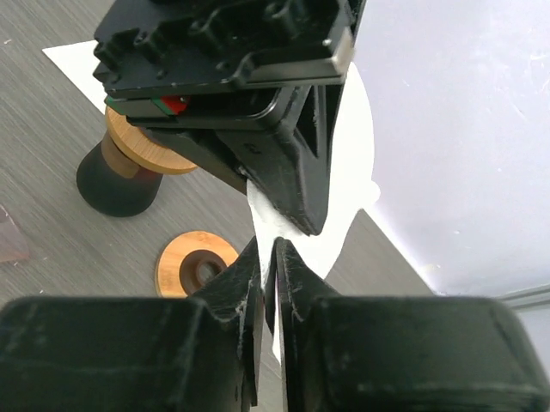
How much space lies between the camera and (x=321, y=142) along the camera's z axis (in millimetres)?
131

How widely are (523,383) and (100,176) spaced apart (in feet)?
1.24

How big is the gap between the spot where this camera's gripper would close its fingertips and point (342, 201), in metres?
0.04

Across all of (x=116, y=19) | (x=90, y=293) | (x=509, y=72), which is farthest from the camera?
(x=509, y=72)

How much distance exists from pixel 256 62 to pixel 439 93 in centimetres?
60.6

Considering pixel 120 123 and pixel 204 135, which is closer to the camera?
pixel 204 135

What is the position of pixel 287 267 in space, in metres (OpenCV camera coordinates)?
(0.003, 0.019, 0.104)

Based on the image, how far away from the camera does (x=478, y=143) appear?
0.59m

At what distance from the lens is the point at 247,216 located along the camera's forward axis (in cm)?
51.4

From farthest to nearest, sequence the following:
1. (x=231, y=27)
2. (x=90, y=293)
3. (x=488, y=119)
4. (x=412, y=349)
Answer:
1. (x=488, y=119)
2. (x=90, y=293)
3. (x=231, y=27)
4. (x=412, y=349)

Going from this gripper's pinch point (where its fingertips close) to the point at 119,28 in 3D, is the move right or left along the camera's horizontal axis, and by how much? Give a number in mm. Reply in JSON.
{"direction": "left", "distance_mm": 41}

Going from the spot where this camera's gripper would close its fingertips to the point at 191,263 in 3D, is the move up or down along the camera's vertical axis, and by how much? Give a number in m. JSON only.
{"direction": "down", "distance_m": 0.052}

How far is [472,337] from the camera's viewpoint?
0.103 feet

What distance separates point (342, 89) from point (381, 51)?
1.738 feet

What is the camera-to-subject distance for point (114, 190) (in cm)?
35.4

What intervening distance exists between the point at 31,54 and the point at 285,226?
446mm

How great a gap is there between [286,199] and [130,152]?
204mm

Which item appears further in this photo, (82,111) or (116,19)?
(82,111)

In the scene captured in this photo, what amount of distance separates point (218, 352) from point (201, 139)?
70mm

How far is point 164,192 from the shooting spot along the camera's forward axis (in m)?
0.44

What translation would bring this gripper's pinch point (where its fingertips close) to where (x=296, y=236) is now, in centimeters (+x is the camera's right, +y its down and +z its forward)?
(1.2, -0.4, 0.4)

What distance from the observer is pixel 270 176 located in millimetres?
108

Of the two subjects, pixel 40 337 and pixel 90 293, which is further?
pixel 90 293

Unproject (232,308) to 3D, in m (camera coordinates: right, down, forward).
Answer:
(-0.009, 0.022, 0.071)

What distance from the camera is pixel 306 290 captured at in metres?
0.09

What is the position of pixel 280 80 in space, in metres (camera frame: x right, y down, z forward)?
(0.001, -0.027, 0.071)

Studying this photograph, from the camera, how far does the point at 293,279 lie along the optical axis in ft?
0.30
